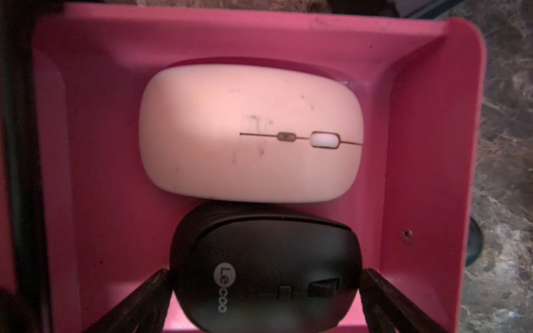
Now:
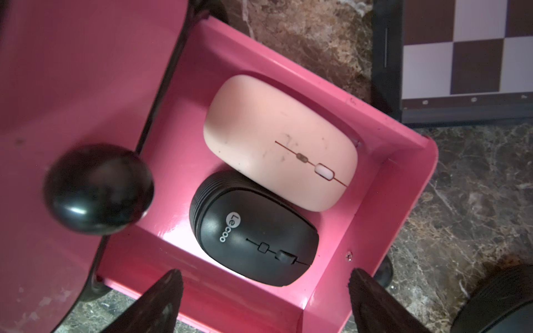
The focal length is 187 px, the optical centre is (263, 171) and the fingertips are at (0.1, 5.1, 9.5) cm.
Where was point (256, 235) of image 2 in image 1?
[266, 281]
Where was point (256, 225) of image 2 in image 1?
[259, 266]
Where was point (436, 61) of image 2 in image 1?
out of view
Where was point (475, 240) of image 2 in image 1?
out of view
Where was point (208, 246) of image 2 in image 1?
[209, 326]
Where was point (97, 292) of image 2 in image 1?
out of view
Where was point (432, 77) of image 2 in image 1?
out of view
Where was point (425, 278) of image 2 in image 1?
[505, 208]
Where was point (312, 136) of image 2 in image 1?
[287, 101]
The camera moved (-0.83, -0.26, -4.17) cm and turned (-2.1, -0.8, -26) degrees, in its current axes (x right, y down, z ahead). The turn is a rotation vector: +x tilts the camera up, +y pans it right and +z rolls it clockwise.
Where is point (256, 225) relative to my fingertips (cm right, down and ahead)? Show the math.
Match in image 1: (259, 266)
Lens distortion: small, but non-square pixels can throw off triangulation
Depth ≈ 12.8 cm
Right of the camera ≈ -0.5 cm
Down from the camera ≈ 3.4 cm
From the fingertips = (right, down, depth) - fingertips = (-0.5, 3.4, 12.8) - (0.1, 5.1, 9.5) = (-0.6, -1.7, 3.3) cm
Between the fingers? no
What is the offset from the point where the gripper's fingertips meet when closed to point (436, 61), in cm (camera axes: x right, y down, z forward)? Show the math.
Match in image 1: out of view, so can't triangulate
Depth ≈ 10.9 cm
Right of the camera ≈ 10.1 cm
Down from the camera ≈ -6.0 cm
From the fingertips = (right, down, depth) - fingertips = (10.1, -6.0, 10.9) - (0.1, 5.1, 9.5) = (10.0, -11.1, 1.4) cm
Between the fingers? no
